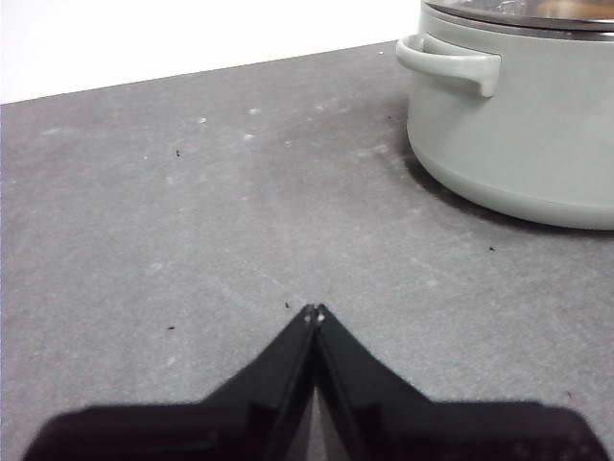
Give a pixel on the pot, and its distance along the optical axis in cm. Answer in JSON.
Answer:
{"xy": [518, 116], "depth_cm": 26.6}

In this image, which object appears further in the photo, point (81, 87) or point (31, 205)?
point (81, 87)

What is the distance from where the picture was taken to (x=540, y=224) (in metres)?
0.321

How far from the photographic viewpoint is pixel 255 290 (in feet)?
0.955

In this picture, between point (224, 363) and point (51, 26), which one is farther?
point (51, 26)

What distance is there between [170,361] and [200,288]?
5.8 cm

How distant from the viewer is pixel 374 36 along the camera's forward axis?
29.82 inches

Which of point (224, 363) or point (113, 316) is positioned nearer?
point (224, 363)

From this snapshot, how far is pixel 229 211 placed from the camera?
14.54 inches

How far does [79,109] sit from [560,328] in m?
0.622

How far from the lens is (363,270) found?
0.980ft

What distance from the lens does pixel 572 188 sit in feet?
0.896

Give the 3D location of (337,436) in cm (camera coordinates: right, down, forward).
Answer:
(0.5, 4.3, 9.1)

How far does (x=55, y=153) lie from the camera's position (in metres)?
0.489

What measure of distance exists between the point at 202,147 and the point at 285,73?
0.247m

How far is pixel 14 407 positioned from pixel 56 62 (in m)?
0.567

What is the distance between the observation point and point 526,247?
0.994ft

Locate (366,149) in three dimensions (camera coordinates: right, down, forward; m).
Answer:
(0.052, -0.083, 0.441)
